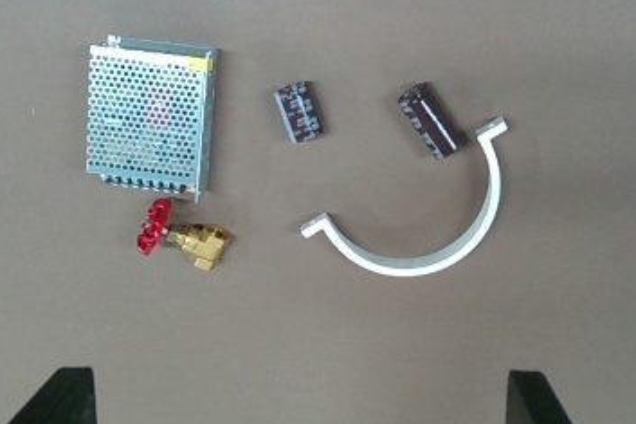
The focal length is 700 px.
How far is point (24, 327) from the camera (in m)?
0.671
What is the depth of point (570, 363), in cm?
64.7
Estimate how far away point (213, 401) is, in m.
0.676
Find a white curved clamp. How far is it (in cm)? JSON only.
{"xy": [449, 255], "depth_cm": 61.0}
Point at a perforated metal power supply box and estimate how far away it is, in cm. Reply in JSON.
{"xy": [152, 87], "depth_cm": 57.9}
